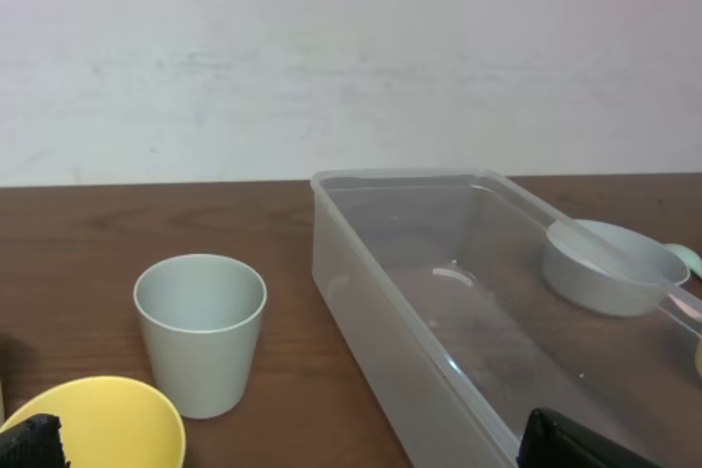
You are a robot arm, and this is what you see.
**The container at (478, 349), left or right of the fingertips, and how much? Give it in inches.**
right by 6.1

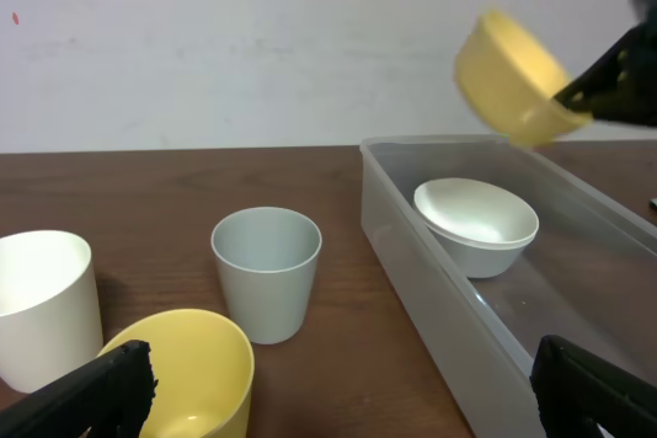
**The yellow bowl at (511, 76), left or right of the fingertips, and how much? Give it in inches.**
right by 4.6

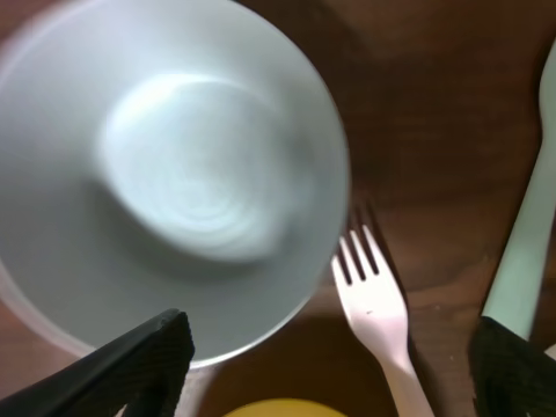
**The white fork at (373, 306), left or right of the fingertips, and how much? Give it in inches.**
right by 0.8

